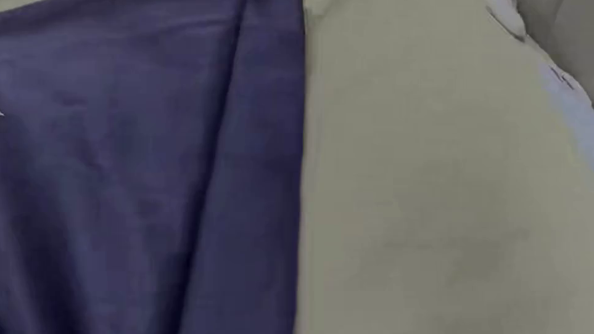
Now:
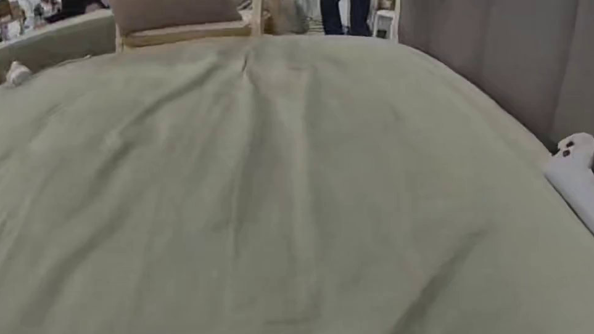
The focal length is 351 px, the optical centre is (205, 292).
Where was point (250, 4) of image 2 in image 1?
out of view
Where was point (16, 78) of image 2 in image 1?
out of view
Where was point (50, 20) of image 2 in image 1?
out of view
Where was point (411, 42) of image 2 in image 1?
out of view
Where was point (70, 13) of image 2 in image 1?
out of view
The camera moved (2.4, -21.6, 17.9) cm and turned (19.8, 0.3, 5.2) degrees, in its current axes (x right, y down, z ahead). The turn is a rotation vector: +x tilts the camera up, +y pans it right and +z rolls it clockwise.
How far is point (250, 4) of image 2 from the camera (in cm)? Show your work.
Match in image 1: out of view, so can't triangulate
Estimated depth: about 84.0 cm
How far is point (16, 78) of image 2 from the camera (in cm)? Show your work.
Match in image 1: out of view, so can't triangulate
Estimated depth: about 57.9 cm
